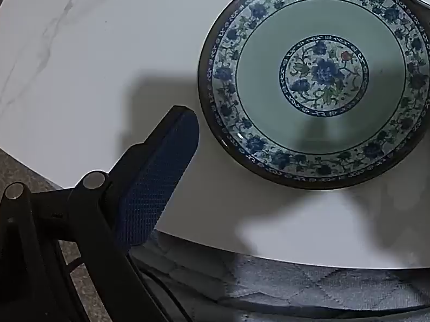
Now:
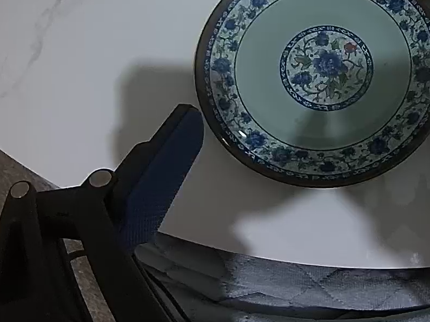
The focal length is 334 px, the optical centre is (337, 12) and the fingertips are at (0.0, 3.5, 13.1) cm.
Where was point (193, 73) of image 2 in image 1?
[197, 81]
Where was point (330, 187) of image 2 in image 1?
[327, 189]
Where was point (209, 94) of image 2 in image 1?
[212, 101]
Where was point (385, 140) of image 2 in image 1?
[380, 144]
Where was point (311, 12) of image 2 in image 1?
[310, 22]
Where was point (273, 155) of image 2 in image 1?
[273, 159]
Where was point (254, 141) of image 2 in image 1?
[254, 146]
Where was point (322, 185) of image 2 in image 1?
[319, 187]
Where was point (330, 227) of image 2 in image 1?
[332, 229]
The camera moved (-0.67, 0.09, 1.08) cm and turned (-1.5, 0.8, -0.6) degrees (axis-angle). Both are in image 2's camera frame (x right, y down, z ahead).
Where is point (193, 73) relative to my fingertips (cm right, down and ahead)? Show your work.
In image 1: (197, 81)
Lens distortion: too large to triangulate
Depth ≈ 25.8 cm
Right of the camera ≈ -12.0 cm
Down from the camera ≈ 5.2 cm
Offset = (right, down, depth) - fingertips = (-12.0, 5.2, 25.8) - (0.0, 3.5, 13.1) = (-12.0, 1.7, 12.7) cm
Would the fingertips close on that exact spot? no
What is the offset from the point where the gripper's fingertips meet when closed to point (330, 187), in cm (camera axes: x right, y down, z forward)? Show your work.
In image 1: (327, 189)
Lens distortion: too large to triangulate
Depth ≈ 19.2 cm
Right of the camera ≈ -0.4 cm
Down from the camera ≈ 11.2 cm
Offset = (right, down, depth) - fingertips = (-0.4, 11.2, 19.2) - (0.0, 3.5, 13.1) = (-0.4, 7.7, 6.1) cm
Would the fingertips close on that exact spot? no
